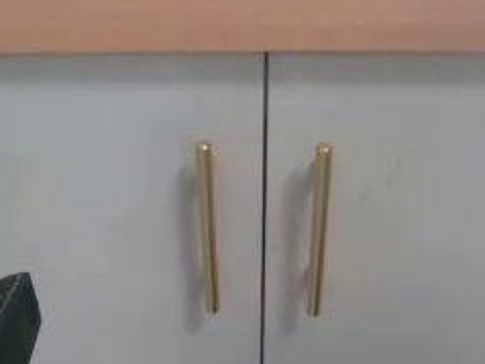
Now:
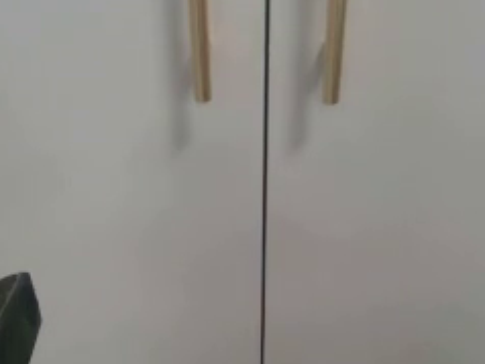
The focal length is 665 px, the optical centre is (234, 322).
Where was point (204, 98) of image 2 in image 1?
[214, 309]
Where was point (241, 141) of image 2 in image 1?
[243, 327]
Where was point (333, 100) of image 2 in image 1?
[315, 312]
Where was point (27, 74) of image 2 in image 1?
[71, 281]
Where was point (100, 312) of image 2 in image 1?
out of view
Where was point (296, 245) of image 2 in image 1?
out of view
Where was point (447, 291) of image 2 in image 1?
out of view
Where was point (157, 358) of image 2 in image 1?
out of view
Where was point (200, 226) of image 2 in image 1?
out of view
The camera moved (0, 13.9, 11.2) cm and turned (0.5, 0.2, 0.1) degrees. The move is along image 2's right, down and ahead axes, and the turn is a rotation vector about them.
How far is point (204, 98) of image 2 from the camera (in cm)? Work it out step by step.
Same point in image 1: (214, 309)
Lens distortion: small
Without the rotation = (214, 309) rotated by (-0.5, -0.2, -0.1) degrees = (212, 315)
Disparity in y = 315 − 98 = 217 px
Pixels from centre = 315 − 322 = -7 px
Depth = (focal length × move down − pixels from centre × move ahead) / disparity = (665 × 13.9 − (-7) × 11.2) / 217 = (9243.5 − (-78.4)) / 217 = 9321.9 / 217 = 43.0 cm
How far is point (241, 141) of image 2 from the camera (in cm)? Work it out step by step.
Same point in image 1: (243, 327)
Lens distortion: small
Without the rotation = (243, 327) rotated by (-0.5, -0.2, -0.1) degrees = (241, 333)
Disparity in y = 333 − 141 = 192 px
Pixels from centre = 333 − 322 = 11 px
Depth = (focal length × move down − pixels from centre × move ahead) / disparity = (665 × 13.9 − 11 × 11.2) / 192 = (9243.5 − 123.2) / 192 = 9120.3 / 192 = 47.5 cm
